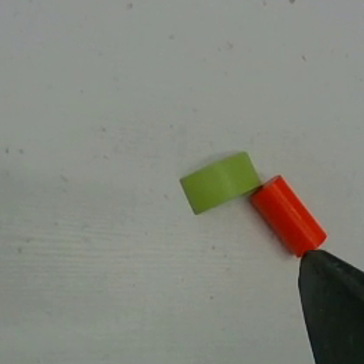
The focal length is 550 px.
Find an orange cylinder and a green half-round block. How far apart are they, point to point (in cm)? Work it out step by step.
Orange cylinder: at (288, 214), depth ~ 34.8 cm
Green half-round block: at (217, 183), depth ~ 34.2 cm
Difference in the image plane ~ 5.0 cm
Depth difference = 34.8 - 34.2 = 0.6 cm
Straight-line distance = sqrt(difference in the image plane**2 + depth difference**2) = sqrt(5.0**2 + 0.6**2) = 5.0 cm
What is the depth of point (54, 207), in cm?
32.0
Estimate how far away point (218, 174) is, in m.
0.344
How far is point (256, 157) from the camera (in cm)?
36.9
